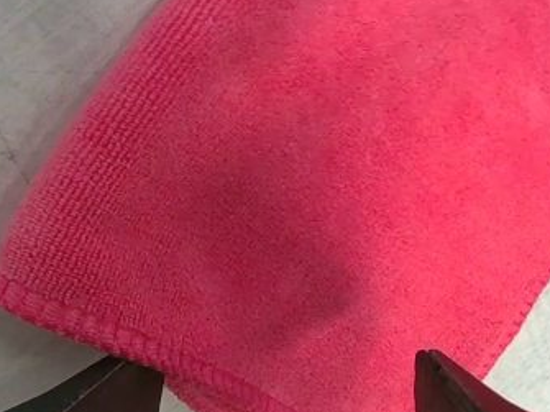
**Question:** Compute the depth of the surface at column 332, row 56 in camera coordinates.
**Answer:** Approximately 14.5 cm.

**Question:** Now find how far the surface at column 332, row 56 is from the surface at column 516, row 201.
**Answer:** Approximately 7.3 cm.

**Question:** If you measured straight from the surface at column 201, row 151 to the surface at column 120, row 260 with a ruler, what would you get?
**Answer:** Approximately 2.8 cm.

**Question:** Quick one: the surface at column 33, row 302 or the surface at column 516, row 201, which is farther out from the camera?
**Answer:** The surface at column 516, row 201.

